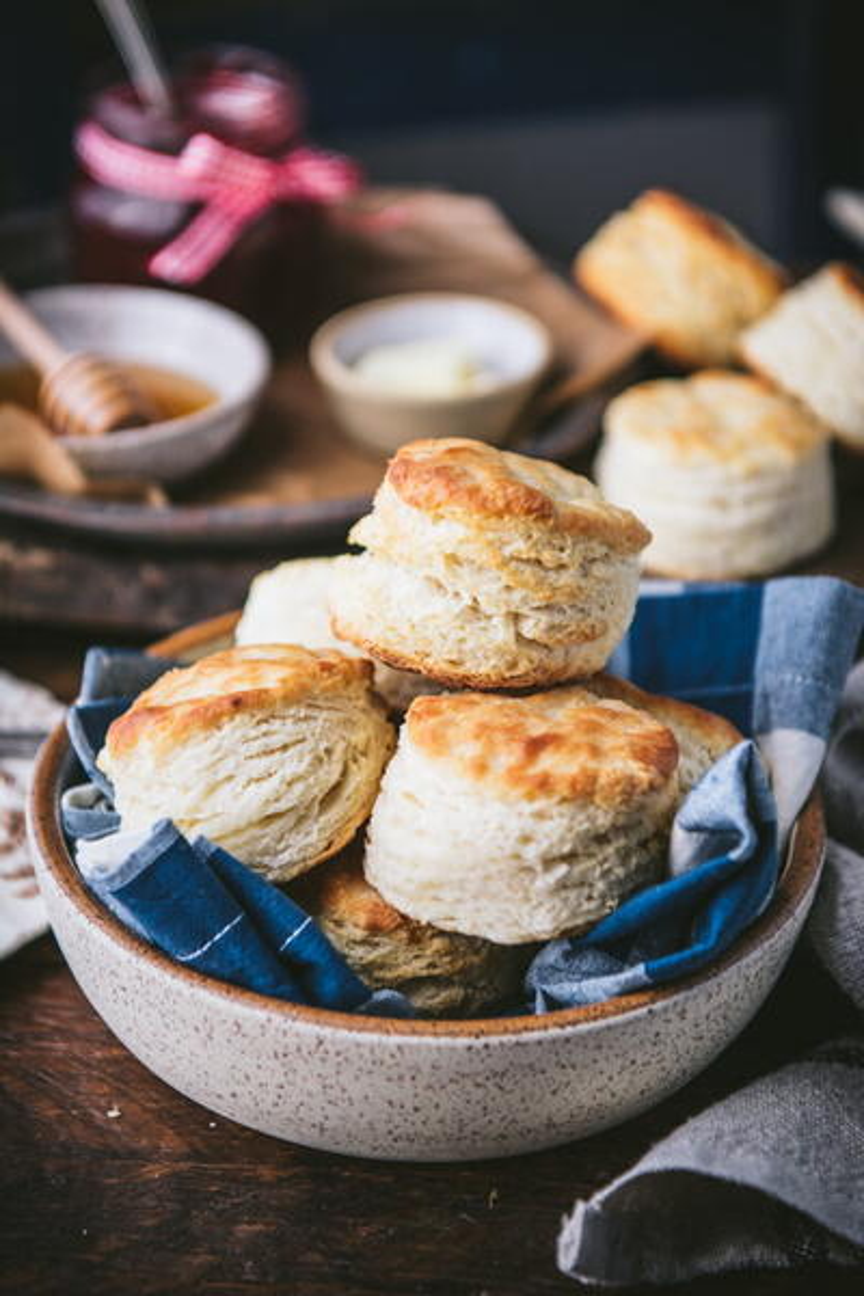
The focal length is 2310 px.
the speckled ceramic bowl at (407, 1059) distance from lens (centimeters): 49.5
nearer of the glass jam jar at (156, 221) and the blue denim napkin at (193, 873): blue denim napkin
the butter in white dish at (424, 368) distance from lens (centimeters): 86.4
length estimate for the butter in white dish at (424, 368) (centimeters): 5.2
